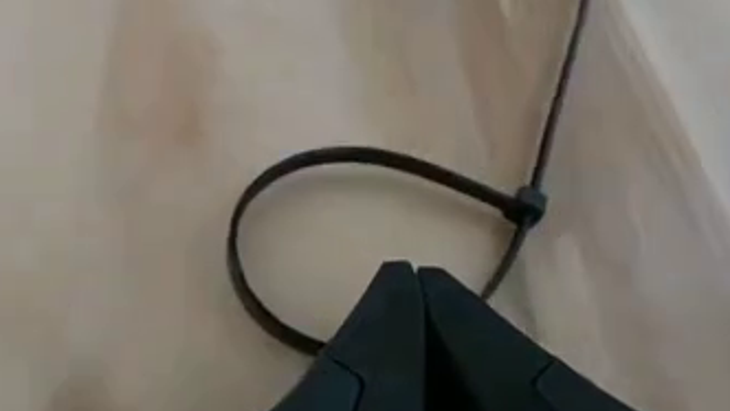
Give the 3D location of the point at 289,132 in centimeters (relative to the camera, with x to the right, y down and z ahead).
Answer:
(-1.6, -1.5, 14.7)

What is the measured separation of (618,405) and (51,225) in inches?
3.75

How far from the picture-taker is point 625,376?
0.443 ft

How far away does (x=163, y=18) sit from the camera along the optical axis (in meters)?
0.155

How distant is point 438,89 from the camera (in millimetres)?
164

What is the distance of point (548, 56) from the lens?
0.596 ft

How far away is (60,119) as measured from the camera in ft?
0.434

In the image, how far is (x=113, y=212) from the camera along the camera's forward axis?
0.411 ft

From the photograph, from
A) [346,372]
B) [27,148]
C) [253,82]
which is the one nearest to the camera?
[346,372]

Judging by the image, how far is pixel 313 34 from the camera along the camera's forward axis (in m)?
0.164

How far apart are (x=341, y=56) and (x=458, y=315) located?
91 millimetres

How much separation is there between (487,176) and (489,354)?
82 millimetres

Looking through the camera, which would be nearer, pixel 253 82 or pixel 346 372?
pixel 346 372

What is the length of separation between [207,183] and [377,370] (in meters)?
0.073

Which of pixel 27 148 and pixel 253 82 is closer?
pixel 27 148

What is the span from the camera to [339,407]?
0.211ft

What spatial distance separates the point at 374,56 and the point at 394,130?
0.84 inches

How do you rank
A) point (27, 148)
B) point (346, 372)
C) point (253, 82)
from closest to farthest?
point (346, 372), point (27, 148), point (253, 82)

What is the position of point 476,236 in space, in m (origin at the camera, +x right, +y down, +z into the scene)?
(0.022, 0.006, 0.145)

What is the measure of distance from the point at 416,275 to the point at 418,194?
4.7cm

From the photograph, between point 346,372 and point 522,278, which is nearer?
point 346,372

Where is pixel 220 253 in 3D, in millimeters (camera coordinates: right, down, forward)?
(-26, 9, 128)

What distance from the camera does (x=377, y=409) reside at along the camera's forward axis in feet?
0.210
